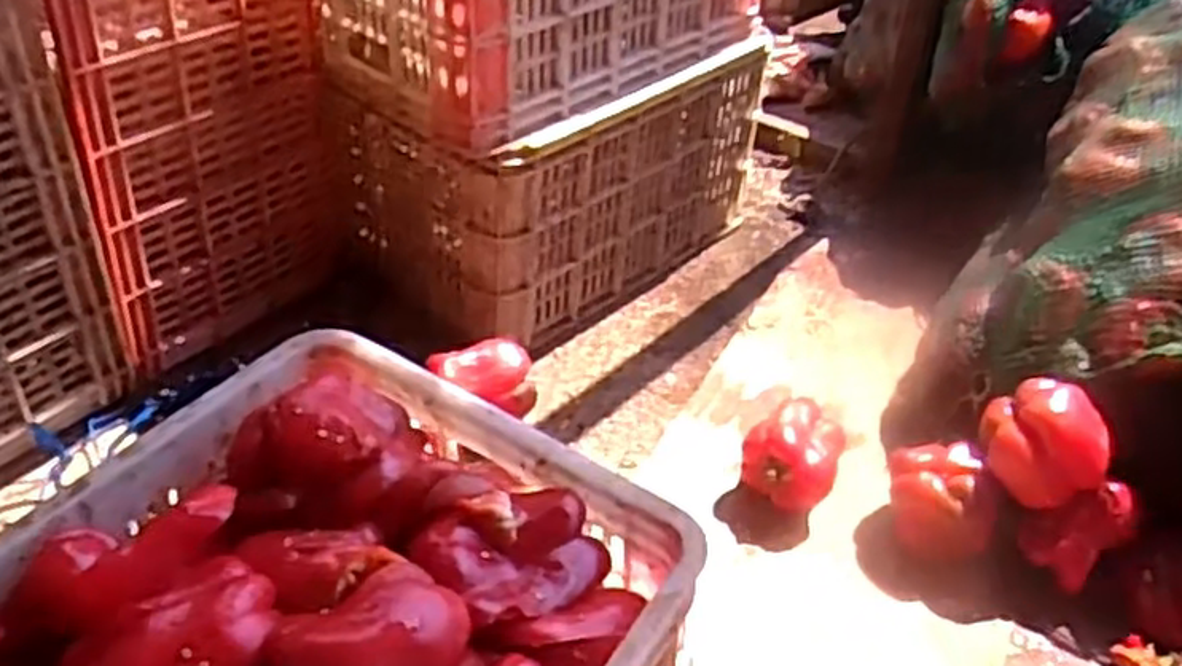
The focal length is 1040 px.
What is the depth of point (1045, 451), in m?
0.916
